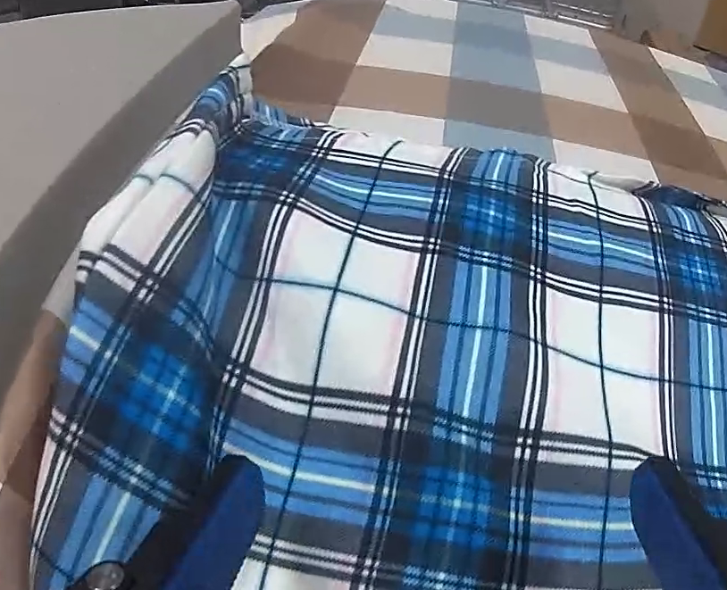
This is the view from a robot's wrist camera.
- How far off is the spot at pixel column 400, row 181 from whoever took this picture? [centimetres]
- Roughly 19.6 cm from the viewpoint.
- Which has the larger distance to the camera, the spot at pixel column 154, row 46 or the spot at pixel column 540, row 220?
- The spot at pixel column 154, row 46, by depth.
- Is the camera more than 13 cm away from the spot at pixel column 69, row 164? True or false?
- true
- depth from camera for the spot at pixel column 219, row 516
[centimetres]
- Looks like 9.1 cm.
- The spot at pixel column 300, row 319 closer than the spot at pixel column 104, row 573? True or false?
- false
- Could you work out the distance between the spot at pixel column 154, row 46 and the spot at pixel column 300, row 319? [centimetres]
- It's about 20.0 cm.
